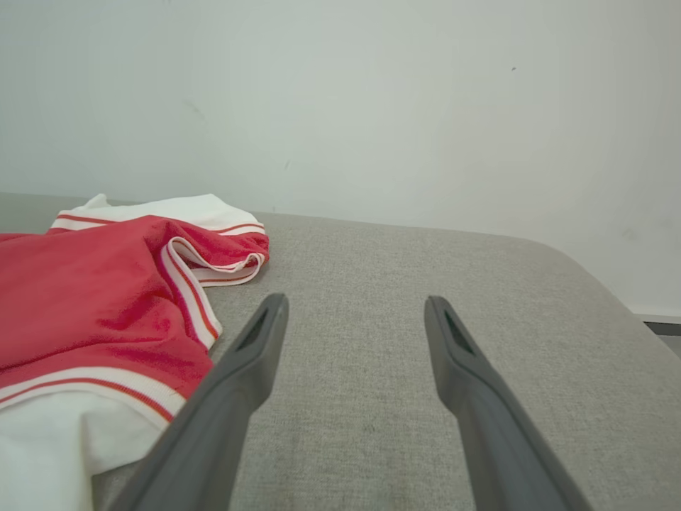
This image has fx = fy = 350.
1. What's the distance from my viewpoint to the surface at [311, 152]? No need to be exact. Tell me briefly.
From where the picture was taken, the surface at [311, 152] is about 65 cm away.
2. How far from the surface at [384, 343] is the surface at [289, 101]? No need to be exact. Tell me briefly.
The surface at [289, 101] and the surface at [384, 343] sit about 50 cm from each other.
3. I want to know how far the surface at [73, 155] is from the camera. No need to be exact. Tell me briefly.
The surface at [73, 155] is at a depth of 67 cm.
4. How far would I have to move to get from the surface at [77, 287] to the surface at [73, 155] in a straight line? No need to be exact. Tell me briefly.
The 3D distance between the surface at [77, 287] and the surface at [73, 155] comes to 62 cm.
